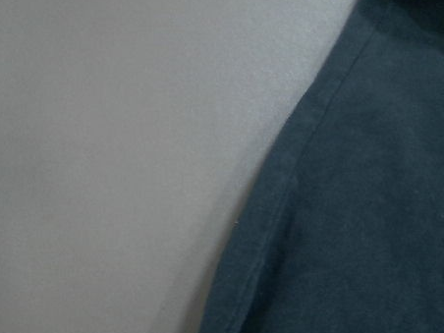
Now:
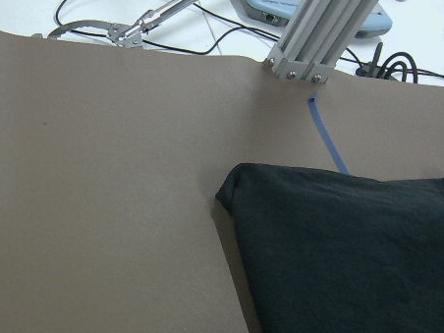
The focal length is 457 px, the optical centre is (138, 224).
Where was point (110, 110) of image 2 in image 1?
out of view
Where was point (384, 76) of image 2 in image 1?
out of view
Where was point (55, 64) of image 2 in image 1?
out of view
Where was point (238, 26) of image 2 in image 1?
out of view
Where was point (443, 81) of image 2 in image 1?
out of view
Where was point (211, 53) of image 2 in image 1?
out of view
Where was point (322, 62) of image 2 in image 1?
out of view
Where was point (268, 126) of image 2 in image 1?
out of view
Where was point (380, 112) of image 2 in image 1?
out of view
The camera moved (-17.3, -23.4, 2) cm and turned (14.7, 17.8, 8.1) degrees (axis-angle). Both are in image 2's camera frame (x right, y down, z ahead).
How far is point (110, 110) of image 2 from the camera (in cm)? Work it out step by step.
In image 1: out of view, so can't triangulate
Estimated depth ≈ 40.4 cm
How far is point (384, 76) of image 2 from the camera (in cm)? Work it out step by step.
In image 1: out of view, so can't triangulate
Estimated depth ≈ 66.7 cm
